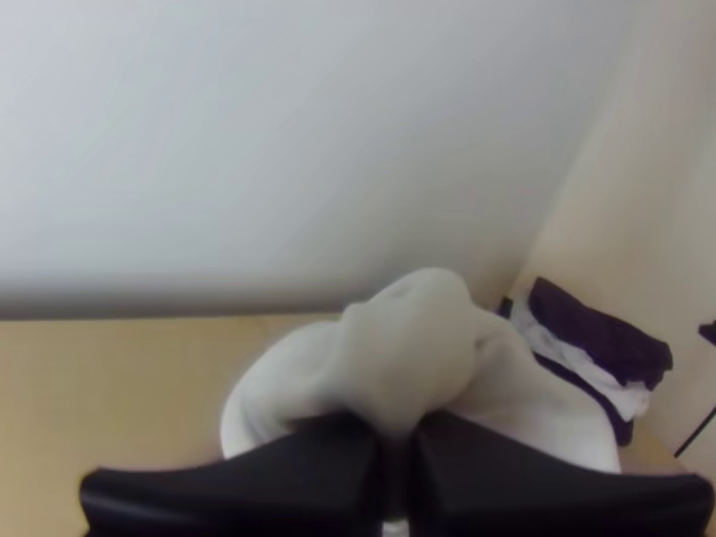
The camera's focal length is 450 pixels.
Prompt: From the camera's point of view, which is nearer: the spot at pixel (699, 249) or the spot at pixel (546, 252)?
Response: The spot at pixel (546, 252) is in front.

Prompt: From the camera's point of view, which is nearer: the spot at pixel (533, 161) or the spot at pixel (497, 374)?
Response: The spot at pixel (497, 374) is in front.

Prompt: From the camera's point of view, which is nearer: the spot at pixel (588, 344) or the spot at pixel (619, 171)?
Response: The spot at pixel (588, 344) is in front.

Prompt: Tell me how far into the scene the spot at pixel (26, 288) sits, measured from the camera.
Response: Approximately 57.6 centimetres.

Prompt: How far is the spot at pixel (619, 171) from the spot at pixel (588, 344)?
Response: Roughly 86.0 centimetres in a straight line.

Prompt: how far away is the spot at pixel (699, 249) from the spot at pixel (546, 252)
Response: Around 91.5 centimetres, point to point.

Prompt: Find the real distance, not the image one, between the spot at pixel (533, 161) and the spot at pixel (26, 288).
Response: About 108.8 centimetres, straight-line.

